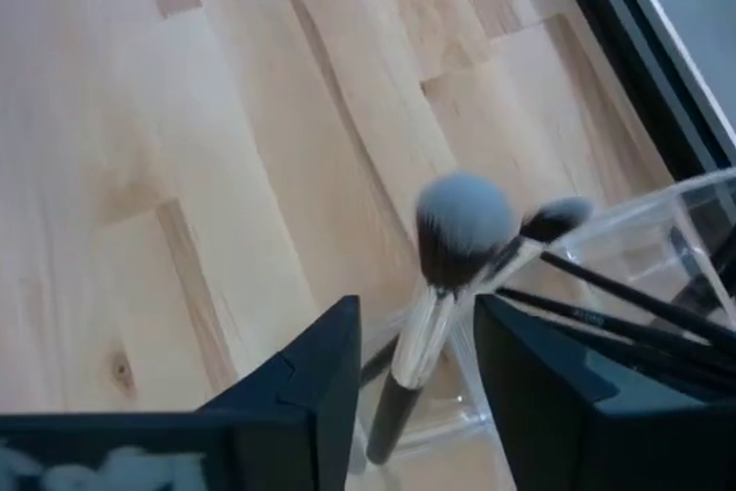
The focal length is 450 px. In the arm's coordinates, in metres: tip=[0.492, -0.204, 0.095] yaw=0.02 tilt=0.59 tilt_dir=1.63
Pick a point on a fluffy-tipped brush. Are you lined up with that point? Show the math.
Fluffy-tipped brush: pixel (445, 261)
Going straight down, the gripper lands at: (425, 317)
Offset right in the picture ≈ 0.003 m
Offset up in the picture ≈ 0.011 m
Picture right, in the arm's axes = (cos(yaw), sin(yaw)) = (cos(0.02), sin(0.02)) = (1.000, 0.020)
Picture up, in the arm's axes = (-sin(yaw), cos(yaw)) = (-0.020, 1.000)
Move = offset right × picture right + offset up × picture up = 0.003 × (1.000, 0.020) + 0.011 × (-0.020, 1.000) = (0.003, 0.011) m
New position = tip + move = (0.492, -0.204) + (0.003, 0.011) = (0.495, -0.193) m
Distance to move = √(0.003² + 0.011²) = 0.011 m
Lined up (within 0.02 m)? 0.011 < 0.02, so yes
